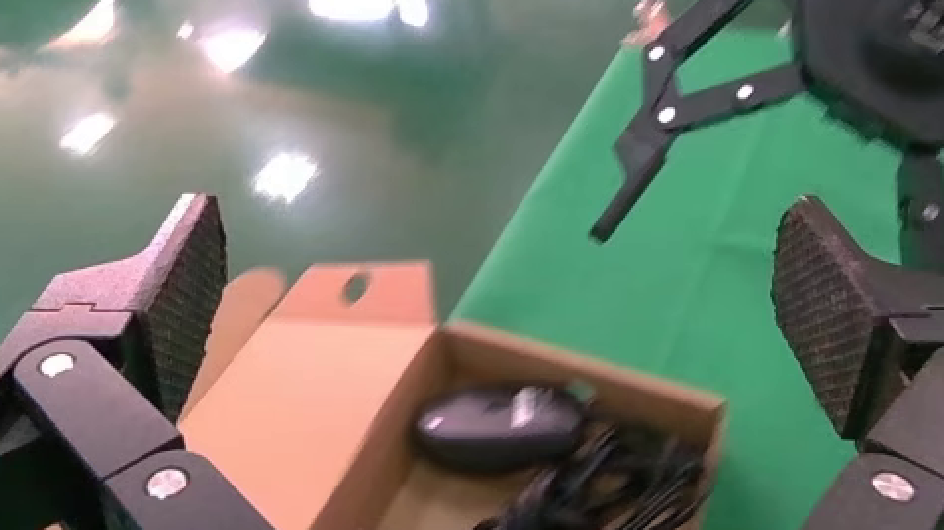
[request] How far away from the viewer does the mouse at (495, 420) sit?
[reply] 51.8 centimeters
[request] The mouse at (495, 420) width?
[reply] 5.1 centimeters
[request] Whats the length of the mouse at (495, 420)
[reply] 10.5 centimeters
